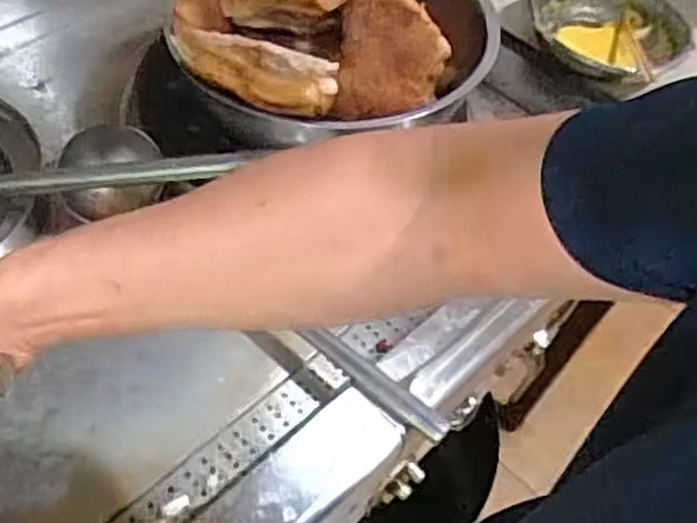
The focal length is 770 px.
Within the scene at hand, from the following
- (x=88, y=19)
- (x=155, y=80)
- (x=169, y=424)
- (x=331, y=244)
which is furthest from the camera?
(x=88, y=19)

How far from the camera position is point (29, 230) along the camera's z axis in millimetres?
830

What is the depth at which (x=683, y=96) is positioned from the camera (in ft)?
1.04

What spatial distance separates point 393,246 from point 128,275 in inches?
5.40

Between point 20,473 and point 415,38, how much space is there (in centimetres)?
59.1

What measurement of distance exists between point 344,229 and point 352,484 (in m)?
0.39

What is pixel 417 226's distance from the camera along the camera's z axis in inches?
15.06

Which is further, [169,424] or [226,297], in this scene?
[169,424]

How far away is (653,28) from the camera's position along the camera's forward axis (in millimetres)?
1176

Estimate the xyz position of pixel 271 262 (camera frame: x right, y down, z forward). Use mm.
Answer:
(-41, 0, 391)

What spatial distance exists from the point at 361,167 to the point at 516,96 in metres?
0.76

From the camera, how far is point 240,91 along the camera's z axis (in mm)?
773

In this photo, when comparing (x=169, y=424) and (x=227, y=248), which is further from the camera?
(x=169, y=424)

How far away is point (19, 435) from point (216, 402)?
0.625 ft

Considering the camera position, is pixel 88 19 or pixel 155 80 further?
pixel 88 19

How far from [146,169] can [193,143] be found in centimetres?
14.7

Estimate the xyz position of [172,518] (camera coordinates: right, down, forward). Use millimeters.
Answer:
(-161, 229, 695)

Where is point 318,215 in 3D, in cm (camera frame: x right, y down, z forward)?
(-1.7, -2.4, 38.5)

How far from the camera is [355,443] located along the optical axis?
0.73 metres

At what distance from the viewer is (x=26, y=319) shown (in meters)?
0.39

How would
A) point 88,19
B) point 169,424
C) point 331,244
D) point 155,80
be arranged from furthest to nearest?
1. point 88,19
2. point 155,80
3. point 169,424
4. point 331,244

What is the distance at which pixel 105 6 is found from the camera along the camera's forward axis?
3.778 feet

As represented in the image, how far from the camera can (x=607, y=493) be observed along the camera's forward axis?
0.32 metres
